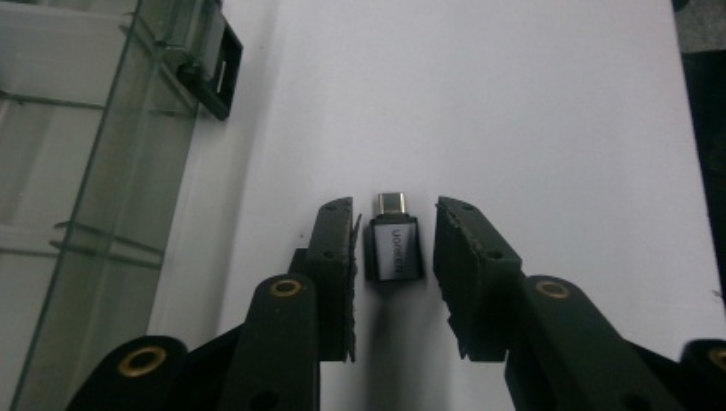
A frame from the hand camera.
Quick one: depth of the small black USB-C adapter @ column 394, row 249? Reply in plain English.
Around 108mm.
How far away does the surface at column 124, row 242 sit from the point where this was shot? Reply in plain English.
86mm from the camera.
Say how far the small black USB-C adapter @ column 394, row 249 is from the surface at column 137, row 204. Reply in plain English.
Just about 68mm.
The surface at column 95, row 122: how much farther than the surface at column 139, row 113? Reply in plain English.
Close to 34mm.
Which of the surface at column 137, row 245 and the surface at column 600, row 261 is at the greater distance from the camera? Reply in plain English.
The surface at column 600, row 261 is the more distant one.
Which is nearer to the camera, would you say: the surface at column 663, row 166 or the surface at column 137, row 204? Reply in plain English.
The nearer one is the surface at column 137, row 204.
